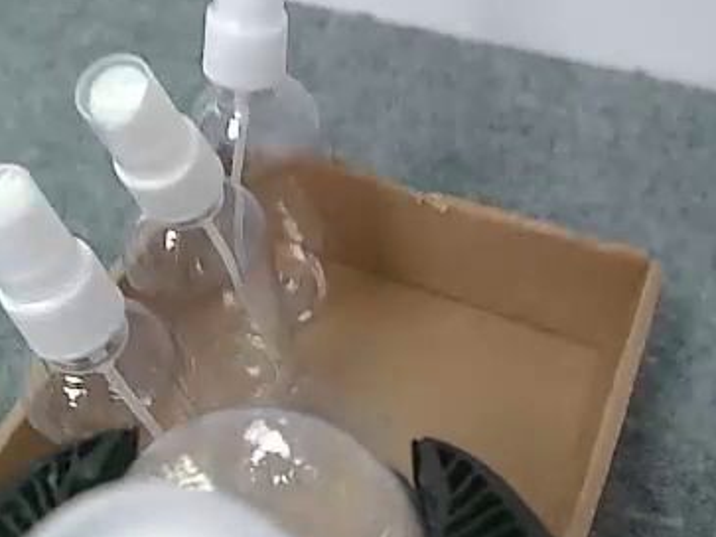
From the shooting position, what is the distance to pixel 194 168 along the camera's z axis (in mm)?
213

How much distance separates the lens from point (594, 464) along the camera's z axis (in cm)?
23.5

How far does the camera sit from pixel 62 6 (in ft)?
1.466

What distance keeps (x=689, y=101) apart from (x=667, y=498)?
0.180 m

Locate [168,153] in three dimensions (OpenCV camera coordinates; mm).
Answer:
(-44, -27, 205)

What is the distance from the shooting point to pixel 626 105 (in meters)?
0.391

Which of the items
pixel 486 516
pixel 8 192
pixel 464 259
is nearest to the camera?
pixel 486 516

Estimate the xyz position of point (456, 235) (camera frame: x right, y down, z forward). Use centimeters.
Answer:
(3.3, -1.1, 30.3)

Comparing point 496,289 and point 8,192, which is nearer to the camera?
point 8,192

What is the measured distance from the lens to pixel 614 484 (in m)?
0.290

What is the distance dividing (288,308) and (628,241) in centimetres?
13.1

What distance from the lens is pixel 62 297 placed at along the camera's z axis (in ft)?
0.612

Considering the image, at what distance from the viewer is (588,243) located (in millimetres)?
282

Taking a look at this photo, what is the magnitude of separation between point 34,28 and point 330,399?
0.260m

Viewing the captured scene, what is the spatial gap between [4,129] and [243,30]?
8.15 inches

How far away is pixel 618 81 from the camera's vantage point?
0.398 metres

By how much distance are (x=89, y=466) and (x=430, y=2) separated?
0.334m

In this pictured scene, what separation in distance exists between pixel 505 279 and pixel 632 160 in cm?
9.8

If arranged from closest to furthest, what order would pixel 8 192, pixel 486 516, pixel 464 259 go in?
pixel 486 516, pixel 8 192, pixel 464 259

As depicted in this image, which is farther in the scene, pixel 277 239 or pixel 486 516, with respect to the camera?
pixel 277 239

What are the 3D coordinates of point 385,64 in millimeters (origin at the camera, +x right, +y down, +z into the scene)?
(12, -94, 411)

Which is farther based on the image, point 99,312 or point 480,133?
point 480,133

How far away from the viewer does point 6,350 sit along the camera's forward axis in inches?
12.80
